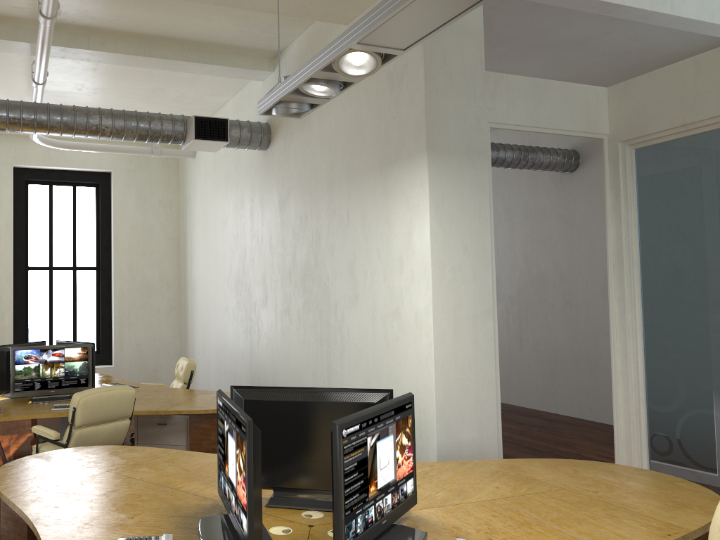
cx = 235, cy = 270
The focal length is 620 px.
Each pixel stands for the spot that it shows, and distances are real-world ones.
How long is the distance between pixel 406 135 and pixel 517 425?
5.33m

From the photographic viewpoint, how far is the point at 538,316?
938 centimetres

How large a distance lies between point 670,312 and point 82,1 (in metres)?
5.48

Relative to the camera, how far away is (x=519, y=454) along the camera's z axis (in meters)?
6.78

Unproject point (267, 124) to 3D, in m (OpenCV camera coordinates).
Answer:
(0.37, -1.67, 7.15)

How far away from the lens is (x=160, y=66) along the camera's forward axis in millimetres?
6818

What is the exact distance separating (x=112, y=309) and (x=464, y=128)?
7.34 meters

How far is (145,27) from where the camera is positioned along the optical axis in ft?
20.2

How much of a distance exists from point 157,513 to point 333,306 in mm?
3200

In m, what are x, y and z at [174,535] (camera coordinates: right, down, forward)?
(-0.26, 1.12, 2.63)

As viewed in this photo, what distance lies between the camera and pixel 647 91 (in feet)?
15.6

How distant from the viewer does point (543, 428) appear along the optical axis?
8.08 meters

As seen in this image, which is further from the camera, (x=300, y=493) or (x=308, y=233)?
(x=308, y=233)

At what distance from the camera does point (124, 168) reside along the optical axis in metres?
10.7

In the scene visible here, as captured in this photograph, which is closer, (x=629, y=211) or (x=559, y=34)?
(x=629, y=211)

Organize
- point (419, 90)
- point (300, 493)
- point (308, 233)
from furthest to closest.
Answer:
point (308, 233)
point (419, 90)
point (300, 493)

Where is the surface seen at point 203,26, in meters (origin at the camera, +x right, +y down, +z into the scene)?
(-0.32, -2.41, 6.17)

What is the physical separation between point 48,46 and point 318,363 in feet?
12.6

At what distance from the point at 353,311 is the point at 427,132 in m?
1.68

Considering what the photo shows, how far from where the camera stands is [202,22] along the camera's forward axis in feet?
19.9

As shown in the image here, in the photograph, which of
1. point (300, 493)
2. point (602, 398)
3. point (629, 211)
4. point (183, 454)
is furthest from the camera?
point (602, 398)

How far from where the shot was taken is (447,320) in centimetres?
444

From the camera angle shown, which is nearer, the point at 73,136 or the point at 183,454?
the point at 183,454
